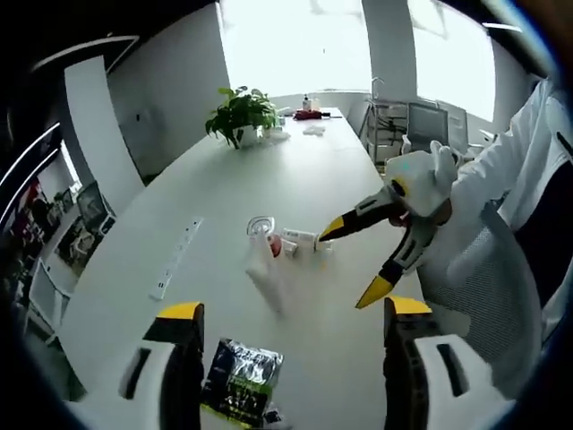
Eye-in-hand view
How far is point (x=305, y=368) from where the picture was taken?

23 centimeters

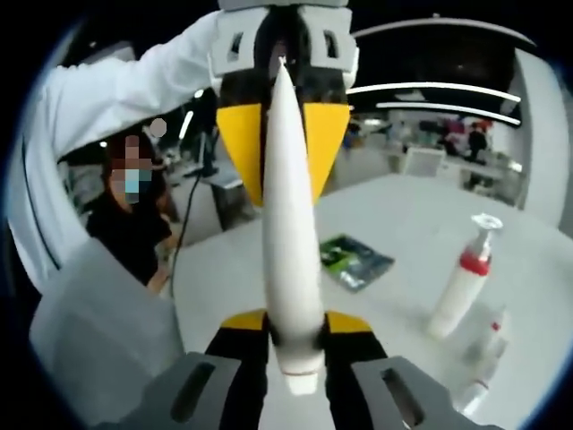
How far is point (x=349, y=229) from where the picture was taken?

47 centimeters

